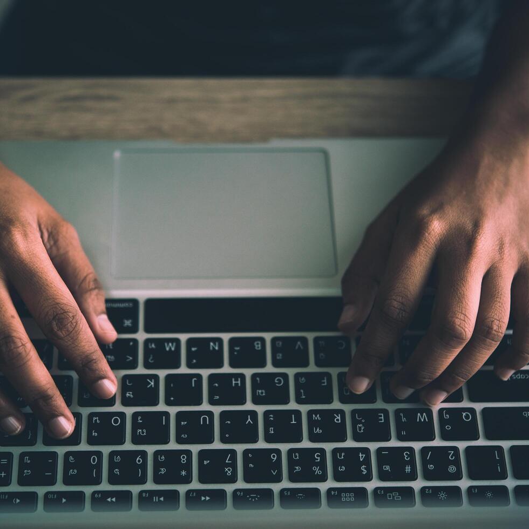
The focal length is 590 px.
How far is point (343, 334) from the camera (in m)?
0.266
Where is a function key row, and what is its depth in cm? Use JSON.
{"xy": [219, 499], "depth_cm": 24.3}
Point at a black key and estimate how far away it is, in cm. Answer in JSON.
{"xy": [503, 388], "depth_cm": 25.8}
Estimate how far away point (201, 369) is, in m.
0.260
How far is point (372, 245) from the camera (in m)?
0.276
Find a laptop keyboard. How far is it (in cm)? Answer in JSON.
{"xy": [235, 426], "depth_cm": 25.1}
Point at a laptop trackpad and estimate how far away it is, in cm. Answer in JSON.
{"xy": [222, 213], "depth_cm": 29.0}
